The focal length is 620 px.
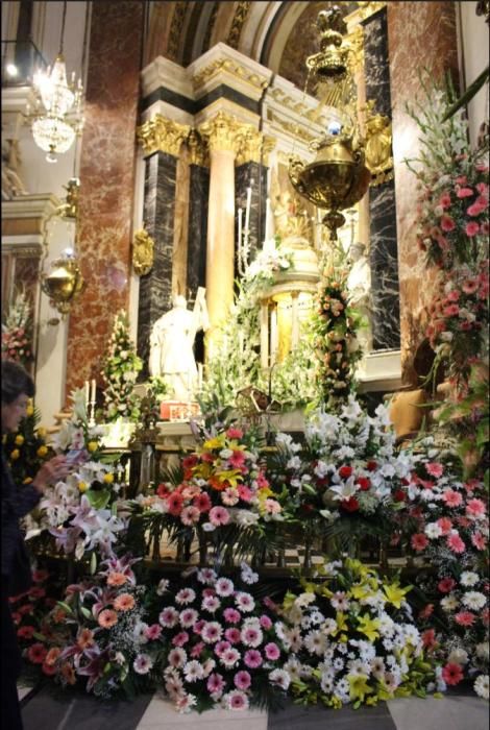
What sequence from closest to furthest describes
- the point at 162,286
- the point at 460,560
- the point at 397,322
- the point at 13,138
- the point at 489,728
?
the point at 489,728 < the point at 460,560 < the point at 397,322 < the point at 162,286 < the point at 13,138

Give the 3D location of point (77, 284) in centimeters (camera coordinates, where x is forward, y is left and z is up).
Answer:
(1084, 294, 142)

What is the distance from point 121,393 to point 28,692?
7.23 m

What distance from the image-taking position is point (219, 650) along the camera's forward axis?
296 centimetres

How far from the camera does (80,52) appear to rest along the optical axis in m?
13.7

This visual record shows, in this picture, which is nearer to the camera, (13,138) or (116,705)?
(116,705)

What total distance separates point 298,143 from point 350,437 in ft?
33.9

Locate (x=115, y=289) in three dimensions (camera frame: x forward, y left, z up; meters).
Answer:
(10.98, 2.32, 1.35)

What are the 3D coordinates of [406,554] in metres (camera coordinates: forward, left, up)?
(3.45, -0.90, -1.06)

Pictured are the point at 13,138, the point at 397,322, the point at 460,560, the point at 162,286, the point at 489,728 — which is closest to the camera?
the point at 489,728

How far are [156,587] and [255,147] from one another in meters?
9.67

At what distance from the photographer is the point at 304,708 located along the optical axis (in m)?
2.82

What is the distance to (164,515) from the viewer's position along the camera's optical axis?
3.29m

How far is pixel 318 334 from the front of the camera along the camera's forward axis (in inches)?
259

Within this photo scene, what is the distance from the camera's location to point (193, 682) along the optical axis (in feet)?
9.68

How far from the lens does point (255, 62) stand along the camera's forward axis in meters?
11.5

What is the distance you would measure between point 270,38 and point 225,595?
1158cm

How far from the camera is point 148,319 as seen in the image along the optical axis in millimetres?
10711

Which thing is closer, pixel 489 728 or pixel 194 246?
pixel 489 728

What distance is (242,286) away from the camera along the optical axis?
32.8ft

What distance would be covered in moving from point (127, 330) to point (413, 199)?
5887mm

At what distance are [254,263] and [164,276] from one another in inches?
77.0

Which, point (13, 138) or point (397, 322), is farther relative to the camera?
point (13, 138)
